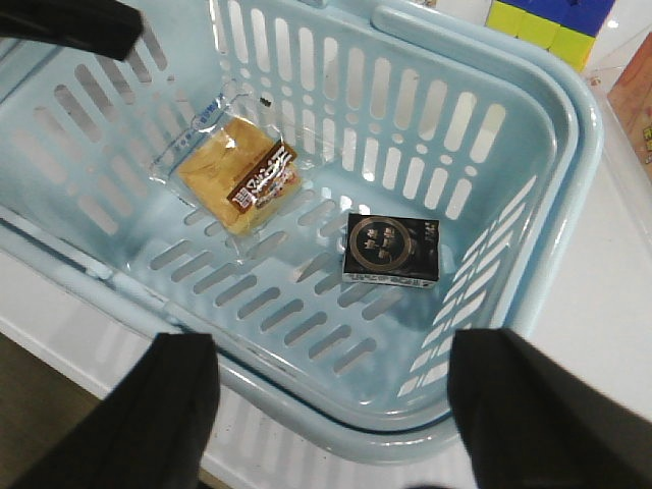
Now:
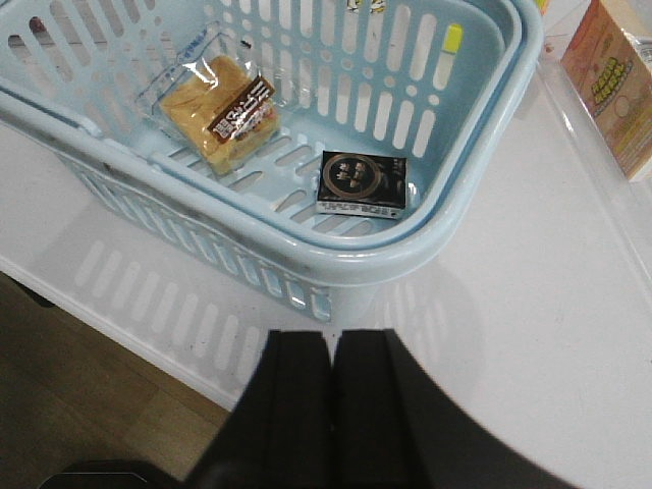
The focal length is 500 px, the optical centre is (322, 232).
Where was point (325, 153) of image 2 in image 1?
[351, 216]
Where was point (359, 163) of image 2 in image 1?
[388, 228]
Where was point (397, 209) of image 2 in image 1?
[430, 281]
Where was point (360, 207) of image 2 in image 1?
[389, 278]
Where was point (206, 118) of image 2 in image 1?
[225, 186]
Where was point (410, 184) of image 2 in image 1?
[442, 247]
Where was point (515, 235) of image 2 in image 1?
[558, 304]
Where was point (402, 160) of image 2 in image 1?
[435, 223]
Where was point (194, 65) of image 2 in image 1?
[211, 129]
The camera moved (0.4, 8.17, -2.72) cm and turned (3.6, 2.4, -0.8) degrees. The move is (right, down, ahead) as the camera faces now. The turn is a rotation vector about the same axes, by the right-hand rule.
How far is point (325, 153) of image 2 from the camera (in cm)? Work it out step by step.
Match in image 1: (351, 216)
Lens distortion: small
With the camera's turn undone = (351, 216) rotated by (-3.6, -2.4, 0.8) degrees = (330, 248)
Shift in y = 248 − 153 = 95 px
Pixels from centre = 248 − 232 = 16 px
Depth = (focal length × move down − pixels from centre × move ahead) / shift = (500 × 8.17 − 16 × (-2.72)) / 95 = (4085 − (-43.52)) / 95 = 4128.52 / 95 = 43.5 cm
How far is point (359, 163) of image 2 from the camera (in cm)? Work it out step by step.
Match in image 1: (388, 228)
Lens distortion: small
With the camera's turn undone = (388, 228) rotated by (-3.6, -2.4, 0.8) degrees = (367, 260)
Shift in y = 260 − 163 = 97 px
Pixels from centre = 260 − 232 = 28 px
Depth = (focal length × move down − pixels from centre × move ahead) / shift = (500 × 8.17 − 28 × (-2.72)) / 97 = (4085 − (-76.16)) / 97 = 4161.16 / 97 = 42.9 cm
